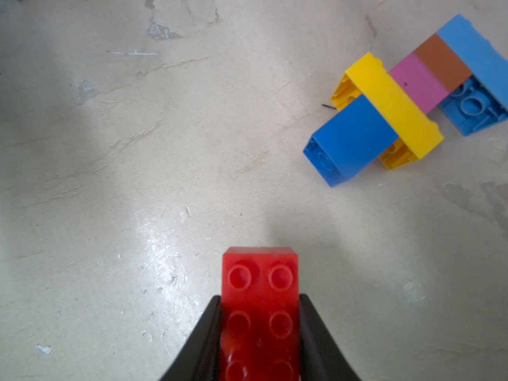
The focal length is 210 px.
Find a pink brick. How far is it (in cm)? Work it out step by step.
Pixel: (411, 73)
Edge pixels: (400, 62), (438, 104)
Span in the image = √((438 - 400)² + (104 - 62)²) = 57 px
Physical span ≈ 3.1 cm
Distance = focal length · physical span / span in the image = 210 · 3.1 / 57 = 11.4 cm
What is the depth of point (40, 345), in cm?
14.1
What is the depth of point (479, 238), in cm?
14.4
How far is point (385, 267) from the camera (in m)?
0.143
